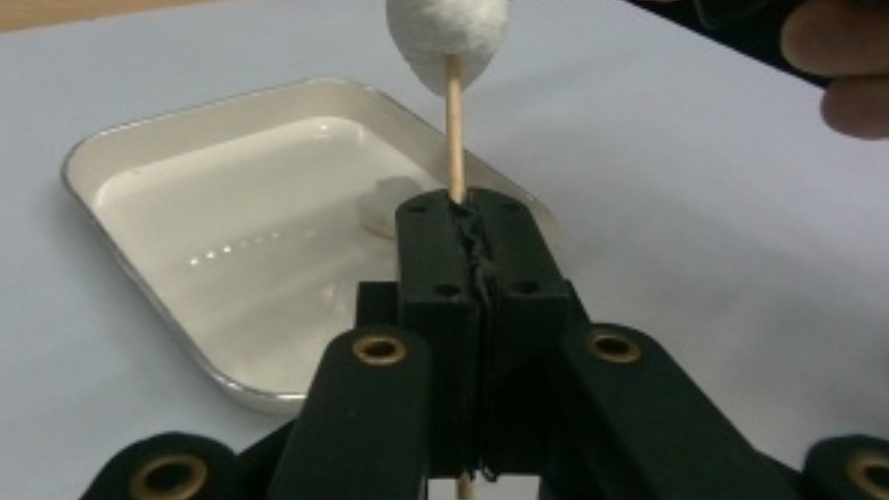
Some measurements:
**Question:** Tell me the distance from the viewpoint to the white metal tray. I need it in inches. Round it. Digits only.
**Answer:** 10

